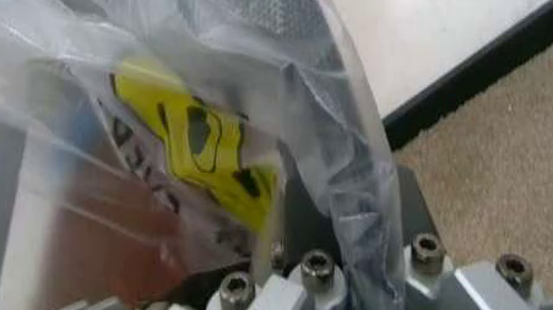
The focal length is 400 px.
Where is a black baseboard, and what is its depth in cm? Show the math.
Pixel: (537, 31)
Edge pixels: (474, 56), (493, 81)
Span in the image = √((493 − 474)² + (81 − 56)²) = 31 px
Physical span ≈ 4.4 cm
Depth = focal length × physical span ÷ span in the image = 400 × 4.4 ÷ 31 = 56.8 cm
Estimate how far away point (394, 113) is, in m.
0.545
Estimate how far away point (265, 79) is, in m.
0.112
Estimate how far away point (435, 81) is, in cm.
54.2
